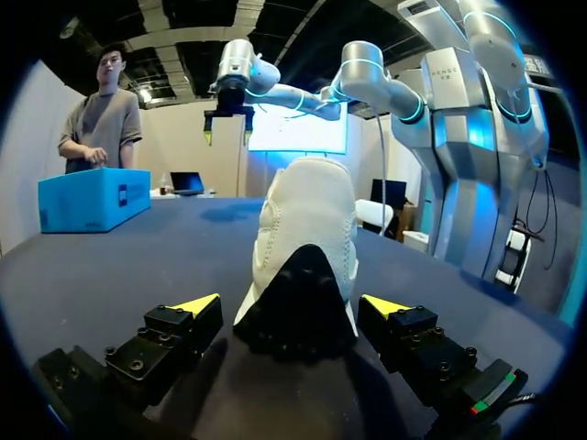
Does the spot at pixel (361, 203) or the spot at pixel (393, 237) sit farther from the camera?
the spot at pixel (393, 237)

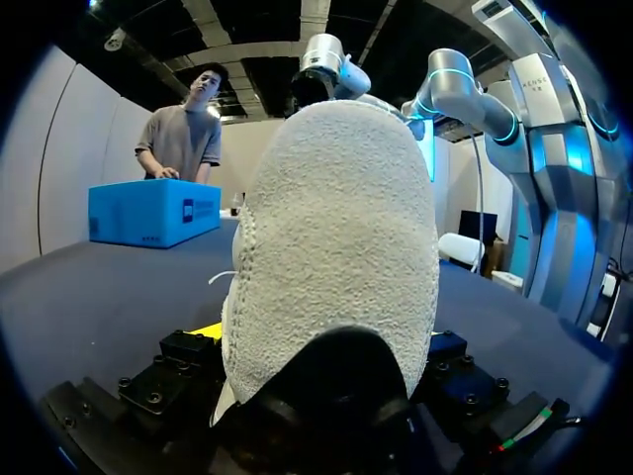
Does the spot at pixel (143, 162) or the spot at pixel (156, 240) sit farther from the camera?
the spot at pixel (143, 162)

